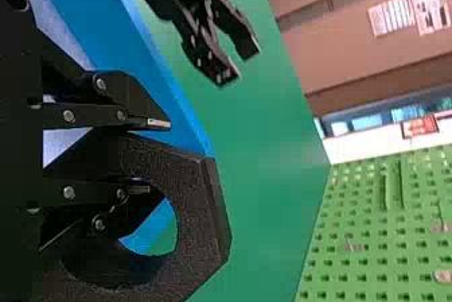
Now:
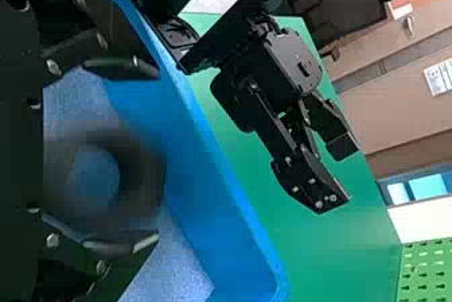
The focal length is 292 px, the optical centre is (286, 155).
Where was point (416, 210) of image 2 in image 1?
[349, 140]
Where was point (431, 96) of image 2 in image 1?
[373, 37]
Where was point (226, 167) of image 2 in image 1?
[160, 61]
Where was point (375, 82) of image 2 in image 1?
[323, 20]
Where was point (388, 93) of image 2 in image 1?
[334, 31]
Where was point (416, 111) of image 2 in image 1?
[359, 51]
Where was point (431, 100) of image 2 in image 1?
[372, 41]
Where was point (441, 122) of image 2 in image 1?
[381, 62]
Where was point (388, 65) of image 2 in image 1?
[336, 2]
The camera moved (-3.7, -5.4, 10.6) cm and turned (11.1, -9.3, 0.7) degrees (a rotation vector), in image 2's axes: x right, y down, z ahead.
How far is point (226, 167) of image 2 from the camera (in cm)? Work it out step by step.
Match in image 1: (160, 61)
Lens distortion: small
Corrected for the turn = (160, 61) rotated by (-11.1, 9.3, -0.7) degrees = (216, 125)
Shift in y = 125 - 167 = -42 px
Pixels from centre = 125 - 155 = -30 px
Depth = (focal length * move down - pixels from centre * move ahead) / shift = (292 * (-5.4) - (-30) * 10.6) / (-42) = (-1576.8 - (-318)) / (-42) = -1258.8 / (-42) = 30.0 cm
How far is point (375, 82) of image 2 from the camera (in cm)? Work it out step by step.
Match in image 1: (323, 20)
Lens distortion: small
Corrected for the turn = (323, 20) rotated by (-11.1, 9.3, -0.7) degrees = (367, 80)
Shift in x = 367 - 375 = -8 px, too small to triangulate
Depth by eye ~ 230.1 cm
